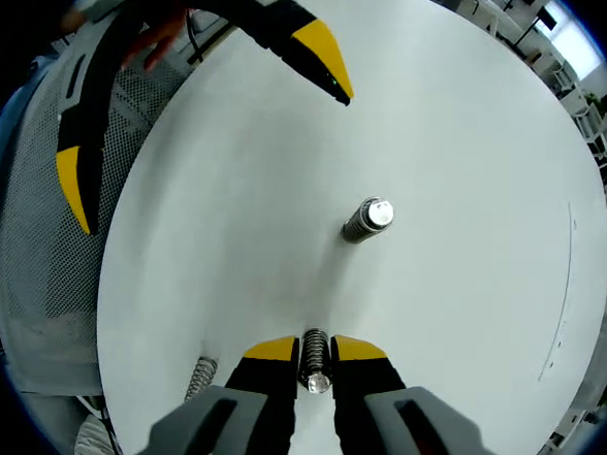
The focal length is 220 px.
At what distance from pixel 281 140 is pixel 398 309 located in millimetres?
154

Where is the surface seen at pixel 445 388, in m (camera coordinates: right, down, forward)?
(0.124, 0.143, 0.122)

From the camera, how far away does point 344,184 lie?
0.503 feet

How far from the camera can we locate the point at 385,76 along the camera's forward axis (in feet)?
0.562

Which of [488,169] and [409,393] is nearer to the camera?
[409,393]

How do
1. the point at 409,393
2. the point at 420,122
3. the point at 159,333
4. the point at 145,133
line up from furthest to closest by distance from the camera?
the point at 145,133 → the point at 420,122 → the point at 159,333 → the point at 409,393

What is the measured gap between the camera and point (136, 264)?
5.83 inches

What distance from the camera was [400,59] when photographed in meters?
0.177

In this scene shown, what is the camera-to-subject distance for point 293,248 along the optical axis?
0.482 ft

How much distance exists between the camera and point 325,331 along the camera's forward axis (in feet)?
0.448

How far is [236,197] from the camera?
15.4 cm

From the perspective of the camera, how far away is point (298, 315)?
139mm

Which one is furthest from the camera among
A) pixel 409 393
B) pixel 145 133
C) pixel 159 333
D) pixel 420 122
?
pixel 145 133

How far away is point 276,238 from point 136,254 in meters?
0.129

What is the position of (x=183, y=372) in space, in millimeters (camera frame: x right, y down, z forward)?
(-104, 120, 133)

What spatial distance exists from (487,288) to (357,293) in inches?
4.94

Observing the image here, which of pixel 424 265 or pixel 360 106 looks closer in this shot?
pixel 424 265

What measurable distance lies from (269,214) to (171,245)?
0.275 ft

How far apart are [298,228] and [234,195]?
0.176ft

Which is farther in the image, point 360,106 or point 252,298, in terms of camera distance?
point 360,106

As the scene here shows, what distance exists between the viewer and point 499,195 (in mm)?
149

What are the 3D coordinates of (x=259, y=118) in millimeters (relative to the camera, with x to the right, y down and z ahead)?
(-38, -92, 165)

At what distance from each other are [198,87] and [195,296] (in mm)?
204
